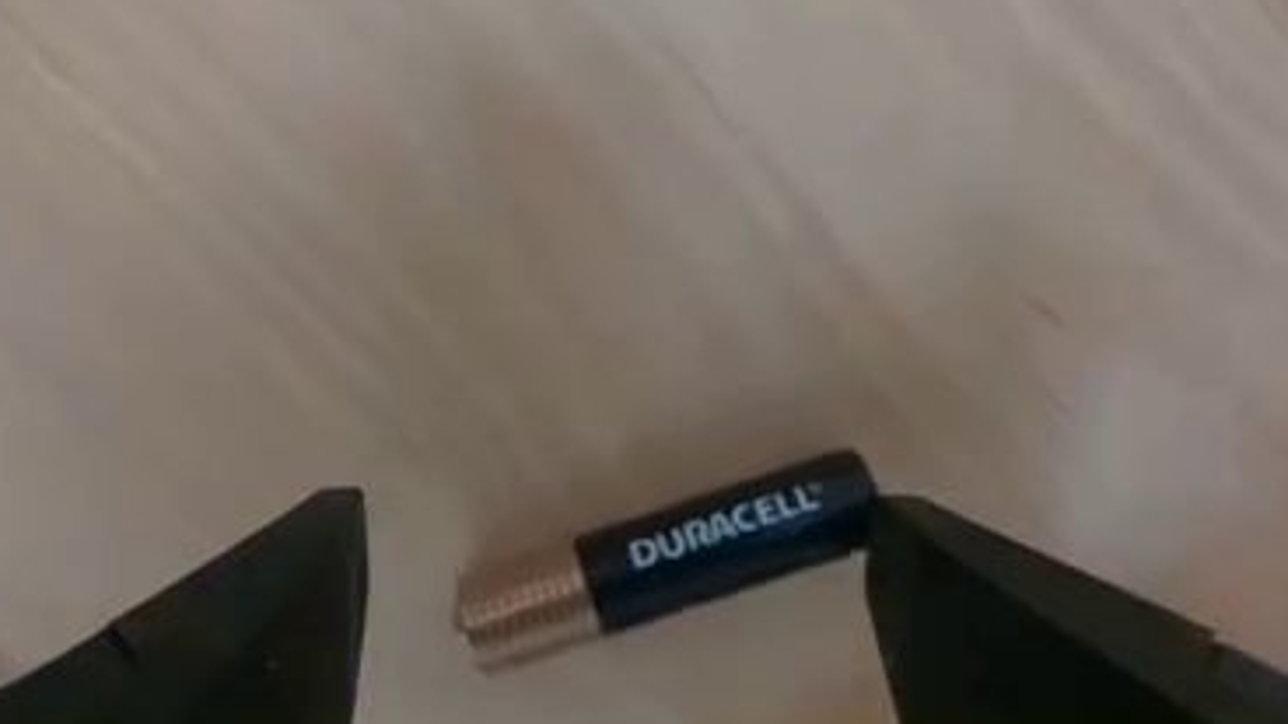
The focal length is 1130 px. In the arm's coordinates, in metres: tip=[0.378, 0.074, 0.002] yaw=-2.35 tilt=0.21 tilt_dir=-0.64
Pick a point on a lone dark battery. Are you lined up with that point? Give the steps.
Lone dark battery: at (673, 557)
Going straight down, the gripper lands at: (625, 514)
Offset right in the image: about 0.005 m
Offset up in the image: about -0.004 m
Image right, in the arm's axes = (cos(yaw), sin(yaw)) = (cos(-2.35), sin(-2.35)) = (-0.703, -0.711)
Image up, in the arm's axes = (-sin(yaw), cos(yaw)) = (0.711, -0.703)
Move = offset right * image right + offset up * image up = 0.005 * (-0.703, -0.711) + (-0.004) * (0.711, -0.703) = (-0.006, -0.001) m
Goal = tip + move = (0.378, 0.074) + (-0.006, -0.001) = (0.372, 0.073) m
Distance to move = sqrt((-0.006)^2 + (-0.001)^2) = 0.006 m
Lined up (within 0.02 m)? 0.006 < 0.02, so yes
